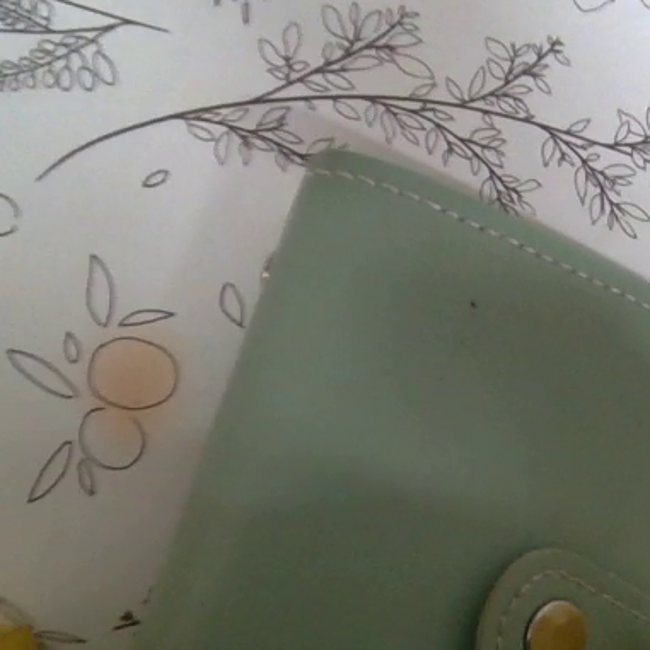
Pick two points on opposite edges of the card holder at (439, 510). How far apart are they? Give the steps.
Real span ~ 6.9 cm
Edges: (199, 476), (648, 638)
Apparent span = sqrt((648 - 199)**2 + (638 - 476)**2) = 477 px
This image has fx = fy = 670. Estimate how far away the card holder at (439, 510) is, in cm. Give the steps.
Depth = focal length * real span / apparent span = 670 * 6.9 / 477 = 9.7 cm
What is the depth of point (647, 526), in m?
0.101
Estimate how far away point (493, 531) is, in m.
0.093
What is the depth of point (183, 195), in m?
0.101
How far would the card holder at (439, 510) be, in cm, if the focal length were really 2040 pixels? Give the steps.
Depth = focal length * real span / apparent span = 2040 * 6.9 / 477 = 29.5 cm
